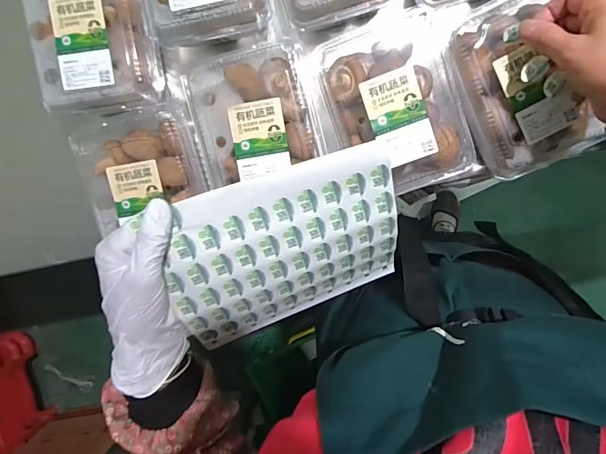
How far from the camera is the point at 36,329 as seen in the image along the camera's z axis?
1508 millimetres

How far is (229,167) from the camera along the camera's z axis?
41.5cm

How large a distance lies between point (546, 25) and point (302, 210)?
263 mm

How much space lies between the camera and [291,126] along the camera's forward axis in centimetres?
42.1

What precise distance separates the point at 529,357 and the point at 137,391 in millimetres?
285

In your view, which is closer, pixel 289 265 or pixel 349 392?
pixel 349 392

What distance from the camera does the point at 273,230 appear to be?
12.85 inches

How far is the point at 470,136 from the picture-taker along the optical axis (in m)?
0.424

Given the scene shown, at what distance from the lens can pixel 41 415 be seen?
1478 millimetres

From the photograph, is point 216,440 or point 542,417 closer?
point 542,417

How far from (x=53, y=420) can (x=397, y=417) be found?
1751 millimetres

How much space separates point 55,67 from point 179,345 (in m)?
0.312

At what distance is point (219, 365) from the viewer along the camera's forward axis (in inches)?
42.70

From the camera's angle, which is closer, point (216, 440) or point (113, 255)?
point (113, 255)

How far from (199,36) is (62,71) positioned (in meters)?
0.145

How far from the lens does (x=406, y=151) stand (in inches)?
15.69

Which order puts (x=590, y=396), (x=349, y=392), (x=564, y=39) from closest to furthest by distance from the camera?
(x=590, y=396) < (x=349, y=392) < (x=564, y=39)

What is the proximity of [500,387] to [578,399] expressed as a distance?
39 mm

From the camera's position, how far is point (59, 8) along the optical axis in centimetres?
39.4

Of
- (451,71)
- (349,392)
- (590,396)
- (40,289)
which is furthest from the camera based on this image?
(40,289)

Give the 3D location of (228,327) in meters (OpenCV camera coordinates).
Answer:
(-0.072, 0.097, 0.381)

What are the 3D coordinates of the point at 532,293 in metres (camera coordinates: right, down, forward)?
(0.236, 0.069, 0.405)

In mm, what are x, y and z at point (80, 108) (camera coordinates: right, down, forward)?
(-242, -129, 430)
